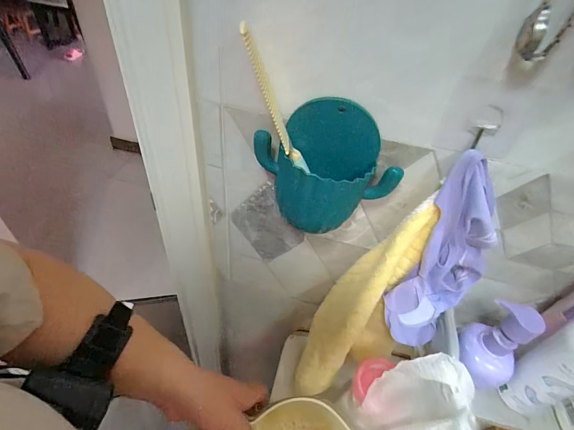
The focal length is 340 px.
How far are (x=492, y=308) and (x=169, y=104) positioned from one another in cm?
45.7

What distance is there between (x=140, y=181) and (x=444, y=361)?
1.332 ft

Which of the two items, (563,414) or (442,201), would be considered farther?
(563,414)

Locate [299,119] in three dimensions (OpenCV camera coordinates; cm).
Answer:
(1.1, -8.8, 30.8)

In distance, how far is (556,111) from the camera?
0.26 meters

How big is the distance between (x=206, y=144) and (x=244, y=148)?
43mm

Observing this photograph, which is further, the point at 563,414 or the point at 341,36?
the point at 563,414

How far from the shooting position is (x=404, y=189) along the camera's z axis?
34.3cm

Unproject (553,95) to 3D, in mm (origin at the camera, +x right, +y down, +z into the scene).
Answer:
(200, -89, 251)

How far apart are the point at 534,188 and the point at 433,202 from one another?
0.09 m

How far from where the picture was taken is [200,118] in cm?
33.8

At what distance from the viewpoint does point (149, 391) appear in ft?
1.05

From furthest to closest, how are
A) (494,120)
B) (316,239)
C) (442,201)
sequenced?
1. (316,239)
2. (442,201)
3. (494,120)

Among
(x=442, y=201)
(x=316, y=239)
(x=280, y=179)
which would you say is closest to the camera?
(x=442, y=201)

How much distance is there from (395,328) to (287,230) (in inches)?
6.62

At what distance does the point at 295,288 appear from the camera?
0.50 meters

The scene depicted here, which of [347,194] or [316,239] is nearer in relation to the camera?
[347,194]

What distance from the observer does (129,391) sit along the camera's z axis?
1.036 feet

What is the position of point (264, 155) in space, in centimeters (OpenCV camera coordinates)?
(-2.2, -5.9, 33.1)

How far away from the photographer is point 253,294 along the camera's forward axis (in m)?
0.52

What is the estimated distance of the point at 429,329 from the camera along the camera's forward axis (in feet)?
1.26

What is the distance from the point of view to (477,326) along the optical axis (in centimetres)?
39.2

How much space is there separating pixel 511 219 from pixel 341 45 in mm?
237
